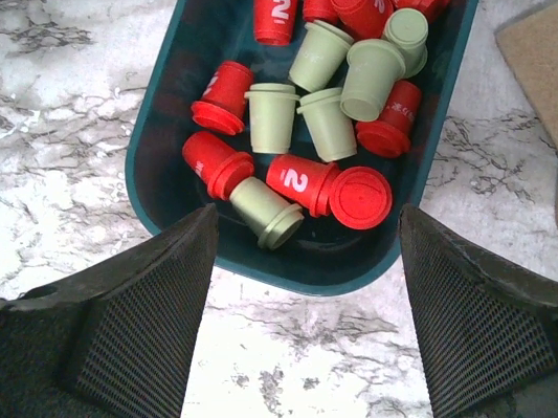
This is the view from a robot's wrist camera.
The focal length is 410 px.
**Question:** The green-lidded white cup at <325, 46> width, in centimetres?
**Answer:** 2.8 centimetres.

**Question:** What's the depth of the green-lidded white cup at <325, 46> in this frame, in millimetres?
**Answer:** 260 millimetres.

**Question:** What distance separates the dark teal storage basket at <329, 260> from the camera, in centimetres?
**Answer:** 26.8 centimetres.

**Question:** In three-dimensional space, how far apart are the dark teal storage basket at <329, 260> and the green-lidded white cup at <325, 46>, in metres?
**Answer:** 0.137 metres.

